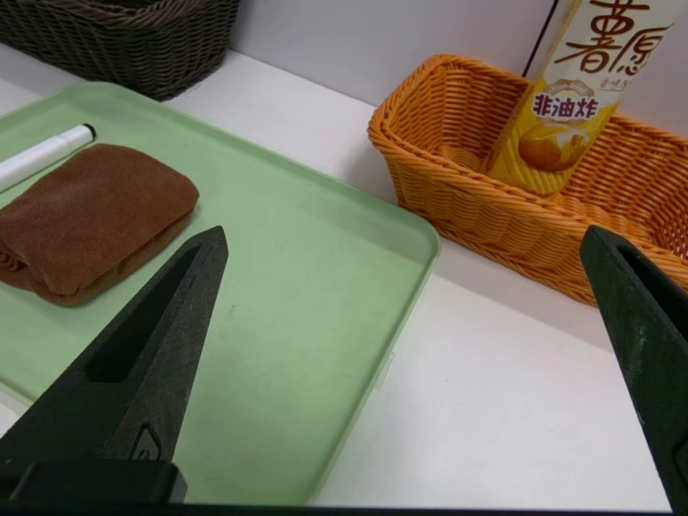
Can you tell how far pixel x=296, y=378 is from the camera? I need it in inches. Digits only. 11.4
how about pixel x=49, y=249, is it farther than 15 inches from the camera no
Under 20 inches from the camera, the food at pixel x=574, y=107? yes
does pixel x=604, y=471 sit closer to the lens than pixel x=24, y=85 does yes
